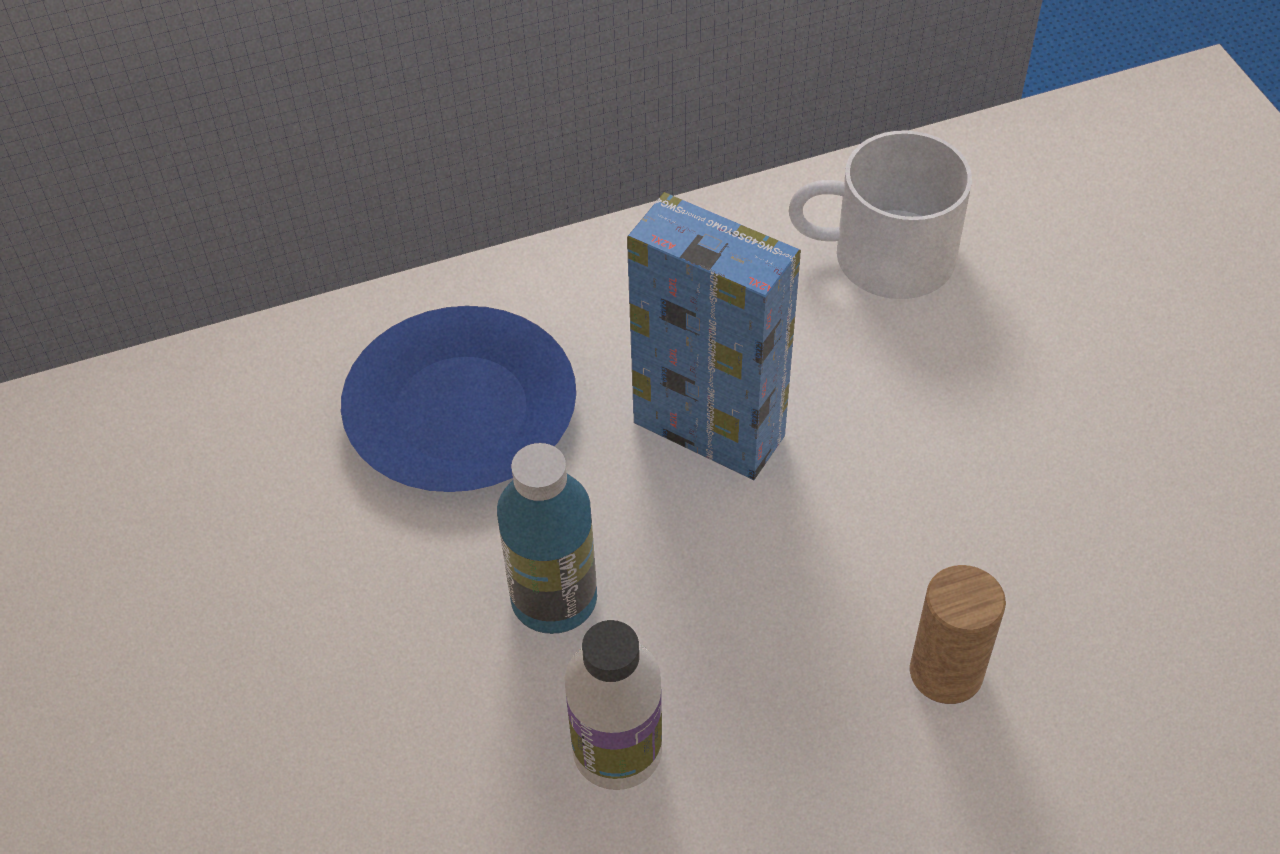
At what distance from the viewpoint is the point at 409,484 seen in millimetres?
1066

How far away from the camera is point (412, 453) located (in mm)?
1094

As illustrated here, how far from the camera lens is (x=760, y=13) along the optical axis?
1.486 meters

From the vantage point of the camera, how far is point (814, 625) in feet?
3.343

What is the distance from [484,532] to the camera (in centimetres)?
106.4

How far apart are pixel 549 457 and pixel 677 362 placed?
0.142 meters

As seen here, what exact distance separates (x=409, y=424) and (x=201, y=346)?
168 millimetres

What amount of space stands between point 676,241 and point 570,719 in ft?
0.914

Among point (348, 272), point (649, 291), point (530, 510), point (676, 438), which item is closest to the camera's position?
point (530, 510)

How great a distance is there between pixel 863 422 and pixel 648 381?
0.499ft

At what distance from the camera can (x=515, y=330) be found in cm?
114.5

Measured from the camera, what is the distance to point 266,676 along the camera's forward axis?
39.57 inches

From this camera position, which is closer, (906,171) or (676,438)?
(676,438)

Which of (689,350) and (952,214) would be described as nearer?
(689,350)

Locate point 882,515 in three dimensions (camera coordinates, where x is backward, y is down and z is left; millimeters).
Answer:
(-1066, 57, -155)

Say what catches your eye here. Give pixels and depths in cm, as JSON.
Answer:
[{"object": "box", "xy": [711, 333], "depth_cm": 99.2}]

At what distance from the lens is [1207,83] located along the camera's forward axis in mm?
1302

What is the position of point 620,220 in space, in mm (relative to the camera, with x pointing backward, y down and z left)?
(-1226, -152, 14)
